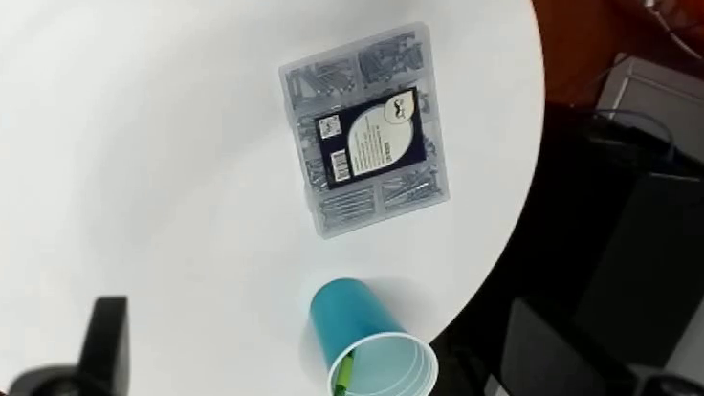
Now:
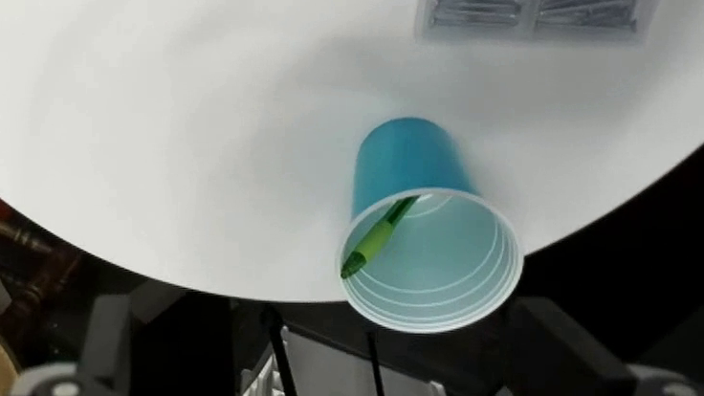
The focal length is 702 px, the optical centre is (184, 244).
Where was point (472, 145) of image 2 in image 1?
[378, 283]
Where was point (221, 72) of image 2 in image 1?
[206, 294]
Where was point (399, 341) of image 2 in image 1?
hidden
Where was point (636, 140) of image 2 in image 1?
[472, 247]
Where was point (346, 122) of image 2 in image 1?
[296, 296]
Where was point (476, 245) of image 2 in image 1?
[406, 357]
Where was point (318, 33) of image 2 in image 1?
[259, 253]
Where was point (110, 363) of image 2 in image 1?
on the gripper
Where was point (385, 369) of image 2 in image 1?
out of view
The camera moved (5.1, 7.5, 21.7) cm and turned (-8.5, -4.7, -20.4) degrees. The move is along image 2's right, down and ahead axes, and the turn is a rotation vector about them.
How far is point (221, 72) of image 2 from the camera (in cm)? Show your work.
In image 1: (206, 294)
Lens distortion: small
Without the rotation = (206, 294) rotated by (8.5, 4.7, 20.4) degrees = (262, 207)
Disparity in y = 207 - 72 = 135 px
Pixels from centre = 207 - 244 = -37 px
Depth = (focal length * move down - pixels from centre * move ahead) / disparity = (702 * 7.5 - (-37) * 21.7) / 135 = (5265 - (-802.9)) / 135 = 6067.9 / 135 = 44.9 cm
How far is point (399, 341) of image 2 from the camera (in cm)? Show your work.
In image 1: hidden, so can't triangulate
Depth ~ 148.0 cm
